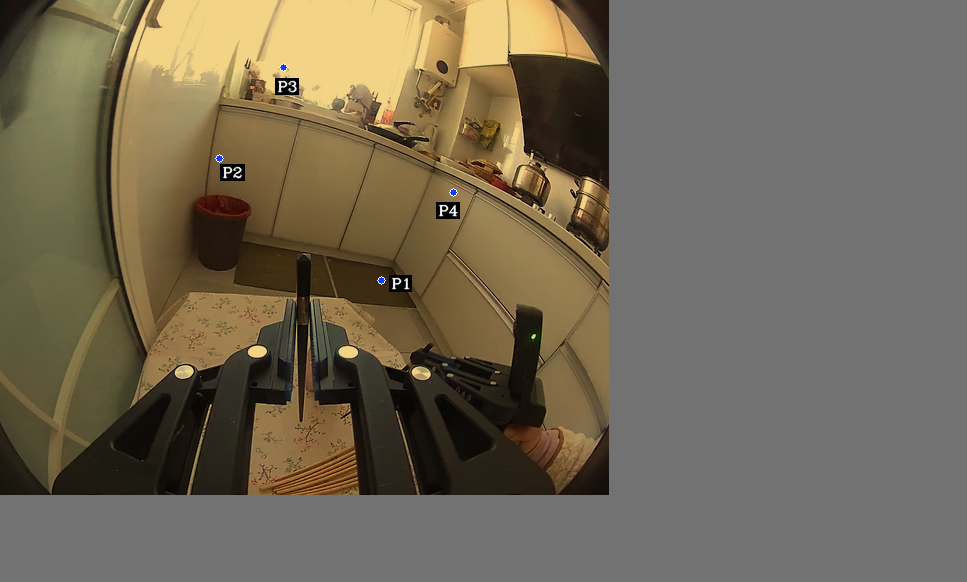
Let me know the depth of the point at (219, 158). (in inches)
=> 42.1 in.
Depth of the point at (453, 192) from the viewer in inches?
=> Around 39.4 in.
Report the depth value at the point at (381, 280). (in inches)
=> It's 54.5 in away.
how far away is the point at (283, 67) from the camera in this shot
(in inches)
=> Roughly 52.0 in.
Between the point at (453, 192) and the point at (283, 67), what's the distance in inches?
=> Around 55.5 in.
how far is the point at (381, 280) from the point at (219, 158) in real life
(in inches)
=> Roughly 45.4 in in a straight line.
